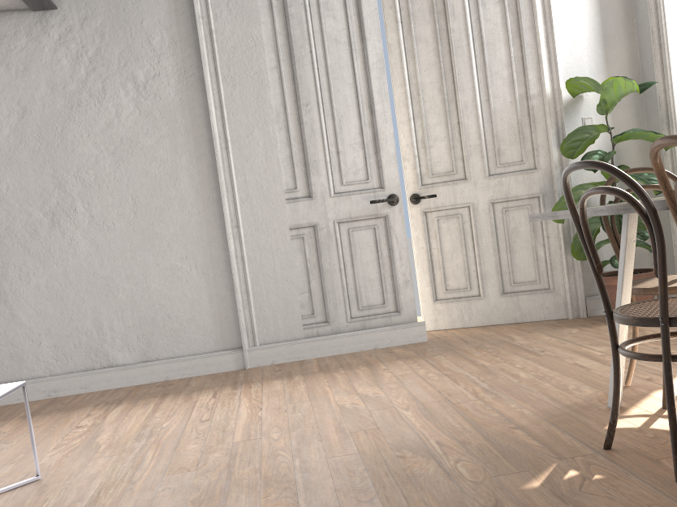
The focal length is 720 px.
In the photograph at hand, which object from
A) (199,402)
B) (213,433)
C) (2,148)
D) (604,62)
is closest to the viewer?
(213,433)

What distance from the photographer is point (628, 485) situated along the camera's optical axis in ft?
6.48

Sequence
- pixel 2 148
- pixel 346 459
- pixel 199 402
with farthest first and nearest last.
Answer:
pixel 2 148 → pixel 199 402 → pixel 346 459

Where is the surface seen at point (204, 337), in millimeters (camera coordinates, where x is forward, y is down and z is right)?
(4765, 559, -888)

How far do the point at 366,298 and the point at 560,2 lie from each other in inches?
95.8

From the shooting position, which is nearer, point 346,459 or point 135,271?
point 346,459

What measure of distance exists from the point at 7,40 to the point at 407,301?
10.1 ft

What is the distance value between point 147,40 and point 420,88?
6.28ft

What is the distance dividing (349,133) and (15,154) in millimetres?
2151

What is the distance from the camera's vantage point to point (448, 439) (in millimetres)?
2626

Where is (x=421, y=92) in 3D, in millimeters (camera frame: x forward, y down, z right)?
(5256, -1165, 605)

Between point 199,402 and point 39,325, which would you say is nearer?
point 199,402

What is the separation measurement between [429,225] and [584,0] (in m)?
1.88

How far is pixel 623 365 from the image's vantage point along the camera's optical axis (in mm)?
2656

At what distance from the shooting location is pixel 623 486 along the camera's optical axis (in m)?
1.98

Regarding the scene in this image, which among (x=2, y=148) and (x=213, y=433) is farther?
(x=2, y=148)

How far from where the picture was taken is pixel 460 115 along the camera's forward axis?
5.16 m

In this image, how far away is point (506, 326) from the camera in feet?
16.6

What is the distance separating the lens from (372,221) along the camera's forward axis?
4.91 meters

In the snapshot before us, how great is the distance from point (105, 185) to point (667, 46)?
3.75 m

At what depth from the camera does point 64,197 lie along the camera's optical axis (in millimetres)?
4668

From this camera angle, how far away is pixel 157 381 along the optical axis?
4712mm

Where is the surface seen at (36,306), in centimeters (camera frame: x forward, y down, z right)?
(466, 34, -194)
